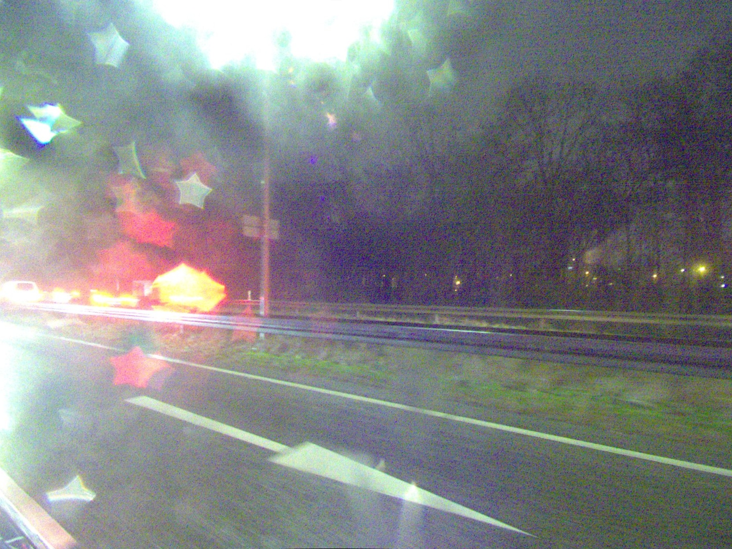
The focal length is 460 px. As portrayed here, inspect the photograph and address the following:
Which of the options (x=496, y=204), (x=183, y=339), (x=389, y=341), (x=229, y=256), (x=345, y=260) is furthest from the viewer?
(x=229, y=256)

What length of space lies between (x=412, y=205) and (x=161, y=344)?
27279mm

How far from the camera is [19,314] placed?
1890 cm

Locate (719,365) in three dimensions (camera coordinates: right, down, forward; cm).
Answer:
(347, 87, 471)

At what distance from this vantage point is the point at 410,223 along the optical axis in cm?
3774

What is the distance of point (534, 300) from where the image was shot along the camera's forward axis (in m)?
19.9

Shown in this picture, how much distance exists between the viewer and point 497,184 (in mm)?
20185

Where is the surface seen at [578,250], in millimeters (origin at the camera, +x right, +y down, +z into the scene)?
(8452, -958, 18777)

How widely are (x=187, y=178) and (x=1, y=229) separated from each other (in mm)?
18110

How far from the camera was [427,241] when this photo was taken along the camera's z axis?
26.2 m

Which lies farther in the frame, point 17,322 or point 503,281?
point 503,281

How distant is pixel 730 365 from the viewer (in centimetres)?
472

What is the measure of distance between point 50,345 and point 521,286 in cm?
1768

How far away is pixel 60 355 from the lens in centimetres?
894

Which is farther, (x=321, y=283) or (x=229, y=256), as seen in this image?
(x=229, y=256)

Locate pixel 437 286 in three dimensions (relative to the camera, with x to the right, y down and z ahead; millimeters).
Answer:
(3527, 580, 22880)

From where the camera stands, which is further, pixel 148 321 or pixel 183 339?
pixel 148 321

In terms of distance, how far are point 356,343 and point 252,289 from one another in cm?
2458

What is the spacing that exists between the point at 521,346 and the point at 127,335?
10.4 meters

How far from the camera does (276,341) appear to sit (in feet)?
29.9

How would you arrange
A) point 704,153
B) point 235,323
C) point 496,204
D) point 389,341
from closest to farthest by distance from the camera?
point 389,341 → point 235,323 → point 496,204 → point 704,153

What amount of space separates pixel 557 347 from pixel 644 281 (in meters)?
16.2

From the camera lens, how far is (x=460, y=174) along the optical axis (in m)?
20.0
